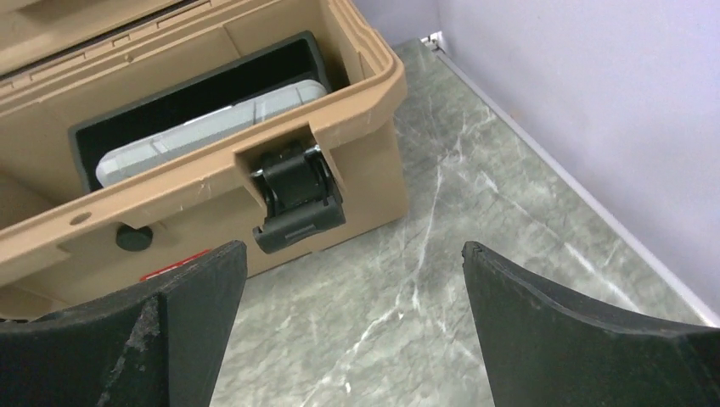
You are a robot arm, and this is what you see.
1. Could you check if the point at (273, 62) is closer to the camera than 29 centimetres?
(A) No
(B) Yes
A
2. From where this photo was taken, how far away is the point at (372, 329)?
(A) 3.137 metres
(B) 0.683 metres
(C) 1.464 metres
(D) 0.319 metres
D
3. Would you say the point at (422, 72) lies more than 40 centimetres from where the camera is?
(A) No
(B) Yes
B
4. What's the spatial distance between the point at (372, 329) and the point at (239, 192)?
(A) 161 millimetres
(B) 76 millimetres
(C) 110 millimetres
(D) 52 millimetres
A
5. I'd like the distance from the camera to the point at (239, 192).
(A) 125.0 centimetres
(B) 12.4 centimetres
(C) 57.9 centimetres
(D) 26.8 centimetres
D
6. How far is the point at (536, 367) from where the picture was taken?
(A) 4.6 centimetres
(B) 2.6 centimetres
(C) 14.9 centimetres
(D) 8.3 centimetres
D
